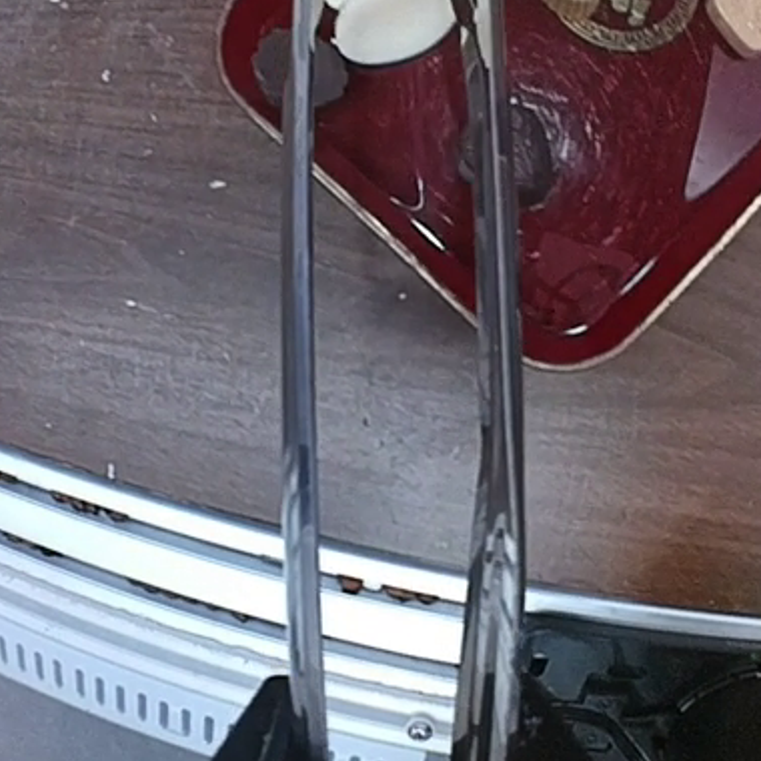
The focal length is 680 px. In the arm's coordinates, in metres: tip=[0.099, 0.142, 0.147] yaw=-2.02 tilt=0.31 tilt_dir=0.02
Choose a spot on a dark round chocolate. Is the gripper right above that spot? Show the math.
Dark round chocolate: pixel (335, 85)
Where the gripper would land: (455, 440)
Error right in the image ≈ -0.034 m
Error up in the image ≈ 0.117 m
Image right, in the arm's axes = (cos(yaw), sin(yaw)) = (cos(-2.02), sin(-2.02)) = (-0.434, -0.901)
Image up, in the arm's axes = (-sin(yaw), cos(yaw)) = (0.901, -0.434)
Move = error right · image right + error up · image up = -0.034 · (-0.434, -0.901) + 0.117 · (0.901, -0.434) = (0.120, -0.020) m
New position = tip + move = (0.099, 0.142) + (0.120, -0.020) = (0.219, 0.122) m
Length of the move = √(0.120² + (-0.020)²) = 0.122 m
Lined up (within 0.02 m)? 0.122 ≥ 0.02, so no
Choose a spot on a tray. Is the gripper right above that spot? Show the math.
Tray: pixel (673, 135)
Where the gripper would land: (455, 440)
Error right in the image ≈ 0.073 m
Error up in the image ≈ 0.103 m
Image right, in the arm's axes = (cos(yaw), sin(yaw)) = (cos(-2.02), sin(-2.02)) = (-0.434, -0.901)
Image up, in the arm's axes = (-sin(yaw), cos(yaw)) = (0.901, -0.434)
Move = error right · image right + error up · image up = 0.073 · (-0.434, -0.901) + 0.103 · (0.901, -0.434) = (0.061, -0.110) m
New position = tip + move = (0.099, 0.142) + (0.061, -0.110) = (0.160, 0.032) m
Length of the move = √(0.061² + (-0.110)²) = 0.126 m
Lined up (within 0.02 m)? 0.126 ≥ 0.02, so no
